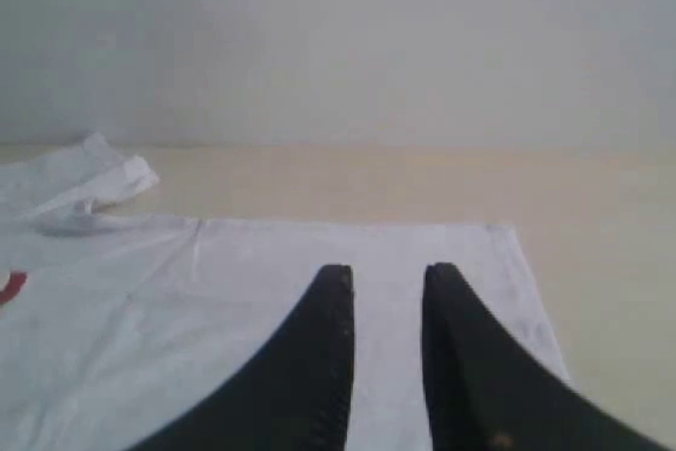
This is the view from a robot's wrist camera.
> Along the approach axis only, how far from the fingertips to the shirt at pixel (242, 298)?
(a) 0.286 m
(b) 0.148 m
(a)
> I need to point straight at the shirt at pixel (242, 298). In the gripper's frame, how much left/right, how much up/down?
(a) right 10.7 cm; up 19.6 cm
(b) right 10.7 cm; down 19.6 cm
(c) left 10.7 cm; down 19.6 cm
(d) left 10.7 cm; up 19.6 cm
(c)
